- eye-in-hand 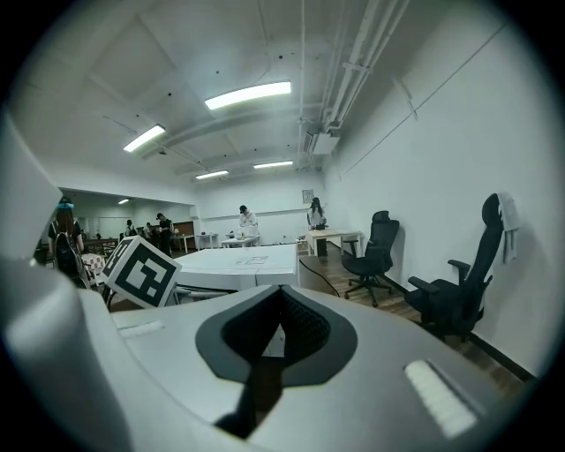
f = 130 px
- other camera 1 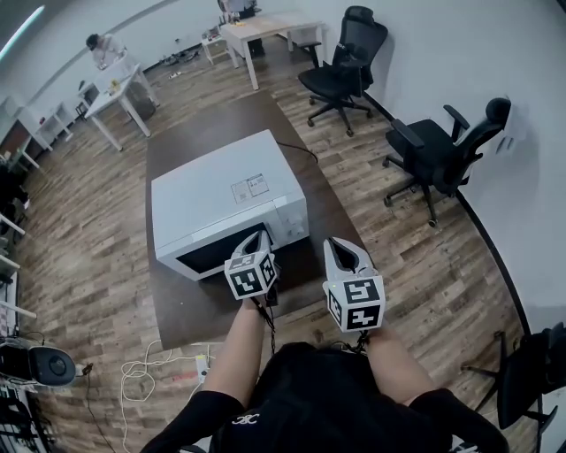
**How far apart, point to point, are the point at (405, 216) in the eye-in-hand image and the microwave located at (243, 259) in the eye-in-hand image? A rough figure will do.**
The distance is about 1.9 m.

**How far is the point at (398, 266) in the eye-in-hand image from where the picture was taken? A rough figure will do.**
Close to 1.5 m.

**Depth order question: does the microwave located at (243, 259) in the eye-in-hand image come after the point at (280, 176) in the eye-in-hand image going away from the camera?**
no

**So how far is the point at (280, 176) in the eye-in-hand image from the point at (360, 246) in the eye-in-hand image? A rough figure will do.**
Somewhere around 4.0 m.

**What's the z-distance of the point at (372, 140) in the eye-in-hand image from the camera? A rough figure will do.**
That's 1.8 m.

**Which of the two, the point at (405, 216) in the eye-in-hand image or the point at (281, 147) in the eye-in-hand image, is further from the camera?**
I think the point at (281, 147) in the eye-in-hand image.

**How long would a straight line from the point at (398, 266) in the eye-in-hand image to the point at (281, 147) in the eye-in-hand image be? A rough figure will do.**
It comes to 4.2 m.

